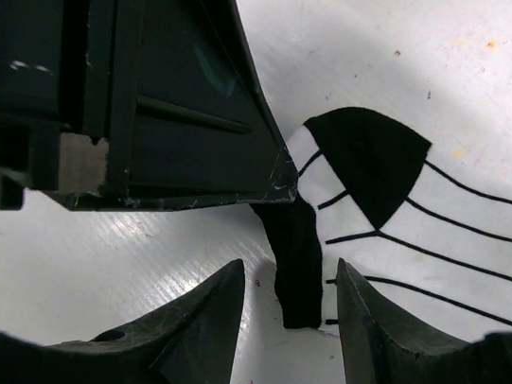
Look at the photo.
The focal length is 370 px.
Question: How much reach is still needed along the approach axis to get level with the black cuff strip at pixel 299,250 in metres?
Answer: 0.014 metres

Question: Measure the sideways offset of the black cuff strip at pixel 299,250 from the jaws. Measure in metres.
Answer: right 0.004 metres

